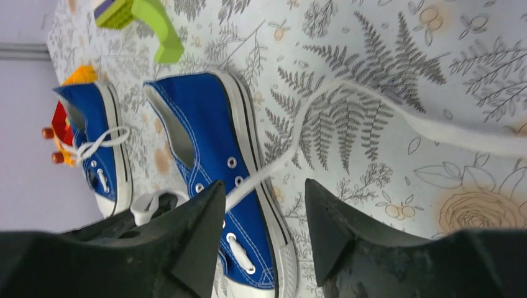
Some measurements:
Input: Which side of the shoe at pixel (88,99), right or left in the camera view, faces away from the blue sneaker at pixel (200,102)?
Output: left
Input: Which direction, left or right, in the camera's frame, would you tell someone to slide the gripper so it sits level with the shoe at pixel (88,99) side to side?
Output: left
